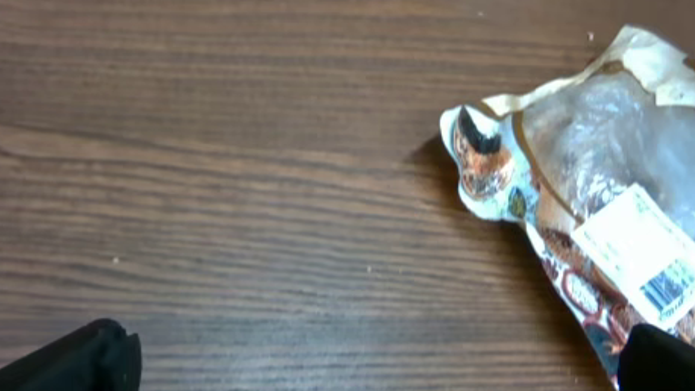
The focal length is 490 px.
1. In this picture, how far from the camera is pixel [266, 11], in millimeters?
I'd estimate 254 mm.
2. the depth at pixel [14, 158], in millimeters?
179 mm, roughly.
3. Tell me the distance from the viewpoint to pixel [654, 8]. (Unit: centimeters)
38.8 cm or so.
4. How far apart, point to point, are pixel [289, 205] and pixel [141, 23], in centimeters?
Estimated: 11.2 cm.
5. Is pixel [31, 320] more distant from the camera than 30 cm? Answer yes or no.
No
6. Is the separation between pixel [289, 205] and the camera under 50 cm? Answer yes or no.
Yes
